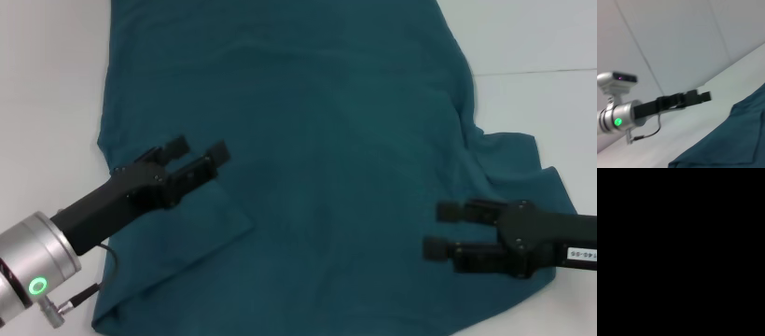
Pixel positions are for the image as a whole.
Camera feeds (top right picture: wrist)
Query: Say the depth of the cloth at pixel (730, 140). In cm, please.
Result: About 49.0 centimetres from the camera.
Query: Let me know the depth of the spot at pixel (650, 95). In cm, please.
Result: 92.8 centimetres, roughly.
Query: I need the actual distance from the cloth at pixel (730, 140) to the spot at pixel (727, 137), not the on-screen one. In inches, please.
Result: Approximately 0.6 inches.
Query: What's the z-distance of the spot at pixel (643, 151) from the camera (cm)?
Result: About 67.2 centimetres.
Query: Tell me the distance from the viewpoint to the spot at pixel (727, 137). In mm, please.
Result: About 504 millimetres from the camera.
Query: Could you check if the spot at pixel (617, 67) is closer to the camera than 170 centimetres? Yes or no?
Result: Yes
